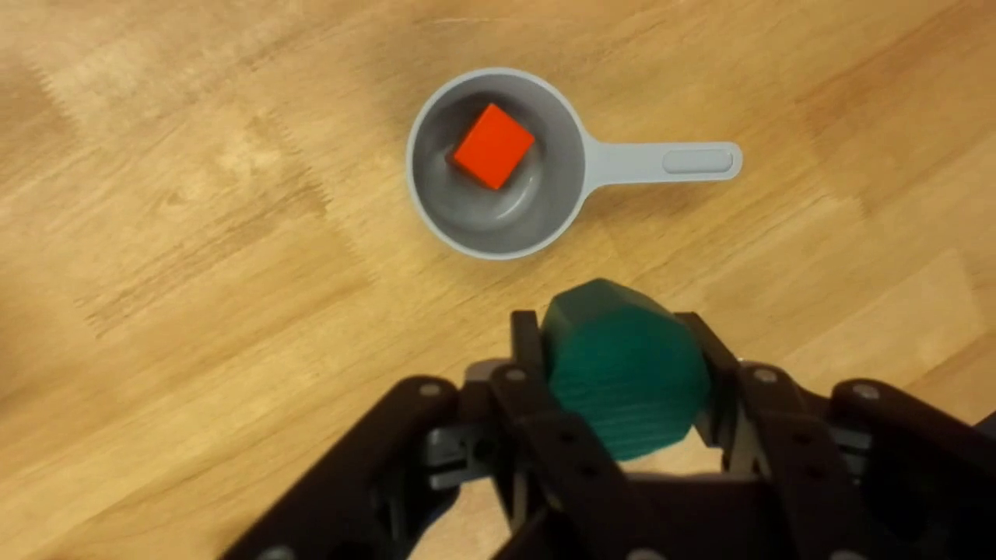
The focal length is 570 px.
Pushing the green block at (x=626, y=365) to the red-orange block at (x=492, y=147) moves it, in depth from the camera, farther
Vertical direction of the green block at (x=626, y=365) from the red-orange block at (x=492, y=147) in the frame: down
